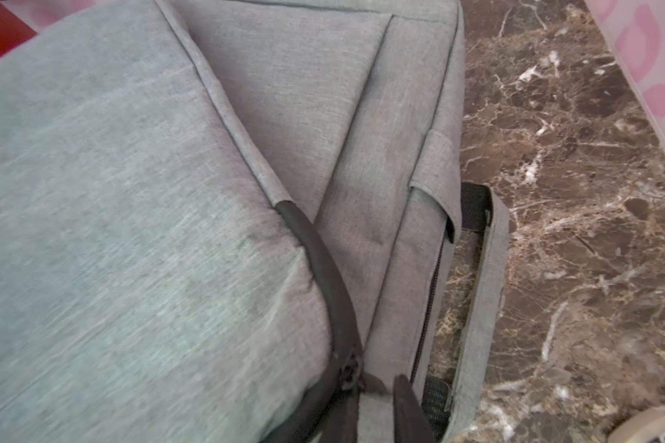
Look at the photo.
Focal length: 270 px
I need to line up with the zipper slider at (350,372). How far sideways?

8 millimetres to the left.

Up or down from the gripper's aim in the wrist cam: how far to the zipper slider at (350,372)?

14 millimetres up.

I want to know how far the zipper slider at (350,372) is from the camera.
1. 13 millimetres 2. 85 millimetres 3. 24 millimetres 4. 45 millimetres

2

